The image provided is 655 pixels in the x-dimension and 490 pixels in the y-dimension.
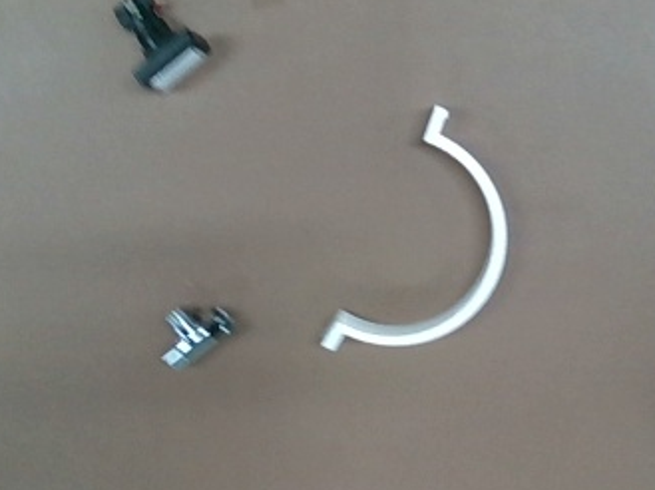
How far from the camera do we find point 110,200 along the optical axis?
1.965 ft

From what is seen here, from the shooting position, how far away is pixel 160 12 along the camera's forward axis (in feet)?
1.87

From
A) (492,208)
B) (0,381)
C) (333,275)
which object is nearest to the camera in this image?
(492,208)

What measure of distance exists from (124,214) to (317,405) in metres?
0.21

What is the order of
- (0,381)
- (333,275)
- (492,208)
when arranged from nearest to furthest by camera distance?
(492,208)
(333,275)
(0,381)

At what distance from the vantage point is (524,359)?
23.00 inches

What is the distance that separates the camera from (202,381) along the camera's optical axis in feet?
2.03

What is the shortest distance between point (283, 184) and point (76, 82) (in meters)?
0.17

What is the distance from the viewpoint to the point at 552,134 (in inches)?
21.72

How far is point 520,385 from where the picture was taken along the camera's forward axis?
588mm

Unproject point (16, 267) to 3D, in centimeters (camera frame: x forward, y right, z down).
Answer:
(61.8, -24.4, 1.9)

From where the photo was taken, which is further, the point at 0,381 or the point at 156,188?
the point at 0,381

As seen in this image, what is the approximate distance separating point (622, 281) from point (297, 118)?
0.27m

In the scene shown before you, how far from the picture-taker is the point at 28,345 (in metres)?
0.63

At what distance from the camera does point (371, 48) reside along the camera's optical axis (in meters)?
0.56

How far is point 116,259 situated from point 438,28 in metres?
0.30

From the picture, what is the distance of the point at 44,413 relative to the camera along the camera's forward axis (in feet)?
2.10

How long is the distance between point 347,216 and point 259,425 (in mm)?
185

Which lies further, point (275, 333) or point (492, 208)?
point (275, 333)

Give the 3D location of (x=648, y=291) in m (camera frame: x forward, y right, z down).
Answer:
(0.564, 0.239, 0.035)

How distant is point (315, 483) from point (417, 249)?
0.21 meters

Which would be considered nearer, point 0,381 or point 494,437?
point 494,437

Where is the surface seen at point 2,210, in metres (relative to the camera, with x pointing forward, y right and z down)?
(0.610, -0.250, -0.025)
